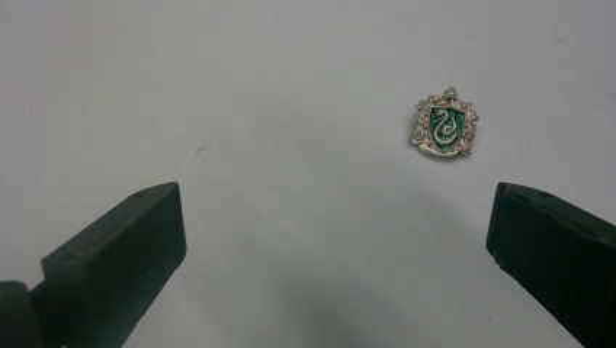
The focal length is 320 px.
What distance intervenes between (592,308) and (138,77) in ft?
0.71

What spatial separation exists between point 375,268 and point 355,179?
4.5cm

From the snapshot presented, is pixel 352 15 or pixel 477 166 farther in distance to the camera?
pixel 352 15

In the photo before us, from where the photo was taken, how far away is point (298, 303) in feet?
0.45

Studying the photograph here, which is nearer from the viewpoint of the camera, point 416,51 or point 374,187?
point 374,187

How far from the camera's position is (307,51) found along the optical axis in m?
0.20

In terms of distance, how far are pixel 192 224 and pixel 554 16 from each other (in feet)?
0.90

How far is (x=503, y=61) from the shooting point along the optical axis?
0.20m

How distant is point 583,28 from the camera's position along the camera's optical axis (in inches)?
8.55

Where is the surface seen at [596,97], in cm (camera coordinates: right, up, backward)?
(17.6, 4.6, -19.1)

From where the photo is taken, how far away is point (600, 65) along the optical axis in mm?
203

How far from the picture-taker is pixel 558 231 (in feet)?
0.23

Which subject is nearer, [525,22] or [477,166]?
[477,166]

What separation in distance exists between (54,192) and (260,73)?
0.12m

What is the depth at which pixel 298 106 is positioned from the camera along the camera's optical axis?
18.0 cm

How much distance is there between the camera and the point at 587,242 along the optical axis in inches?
2.52

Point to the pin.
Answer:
(443, 125)

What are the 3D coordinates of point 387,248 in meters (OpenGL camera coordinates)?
(0.037, -0.035, -0.147)
